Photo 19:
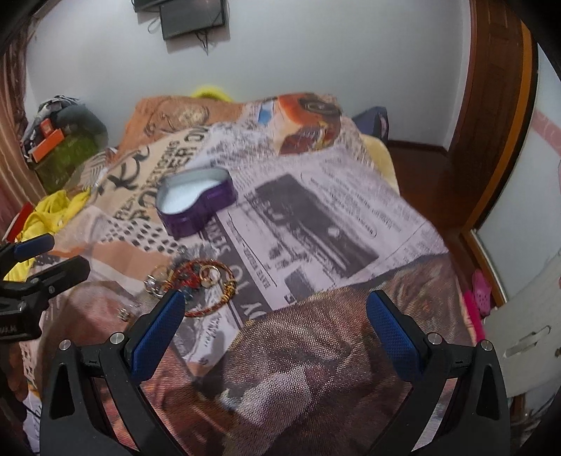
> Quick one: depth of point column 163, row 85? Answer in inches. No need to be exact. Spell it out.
Forty-two inches.
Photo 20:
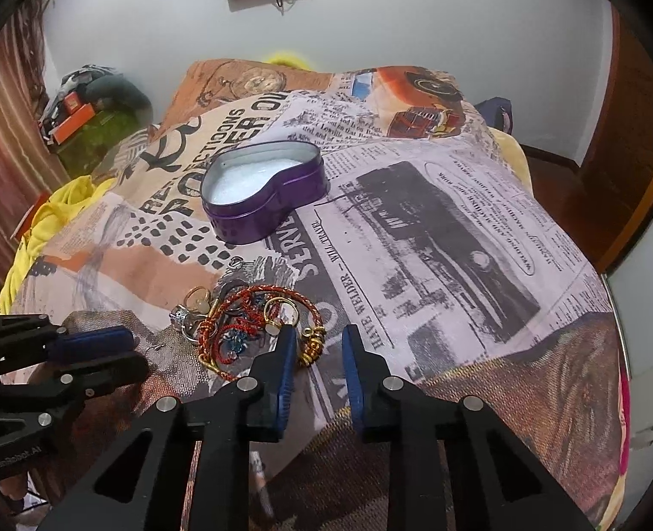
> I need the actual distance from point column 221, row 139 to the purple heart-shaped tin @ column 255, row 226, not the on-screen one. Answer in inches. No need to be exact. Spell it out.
Seven inches.
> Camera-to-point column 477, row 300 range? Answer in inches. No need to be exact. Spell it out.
Five inches.
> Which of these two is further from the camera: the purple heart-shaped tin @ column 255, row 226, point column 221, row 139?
Point column 221, row 139.
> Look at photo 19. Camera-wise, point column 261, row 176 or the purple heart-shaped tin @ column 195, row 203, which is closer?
The purple heart-shaped tin @ column 195, row 203.
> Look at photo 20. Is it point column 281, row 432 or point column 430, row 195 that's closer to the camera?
Point column 281, row 432.
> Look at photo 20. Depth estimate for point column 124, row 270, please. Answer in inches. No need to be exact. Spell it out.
Six inches.
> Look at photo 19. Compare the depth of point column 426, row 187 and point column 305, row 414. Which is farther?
Point column 426, row 187.
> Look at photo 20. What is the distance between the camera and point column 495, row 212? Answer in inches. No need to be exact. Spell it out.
Seven inches.
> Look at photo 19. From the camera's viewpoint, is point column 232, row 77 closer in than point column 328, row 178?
No.
